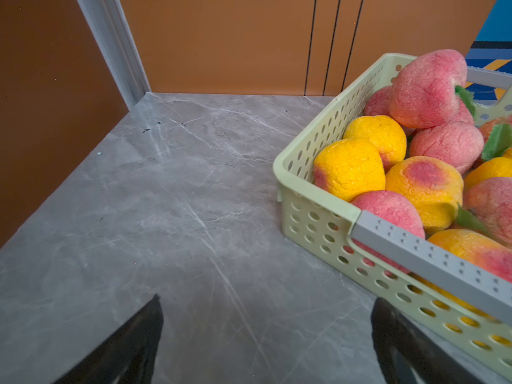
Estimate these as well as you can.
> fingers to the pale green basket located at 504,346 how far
roughly 0.132 metres
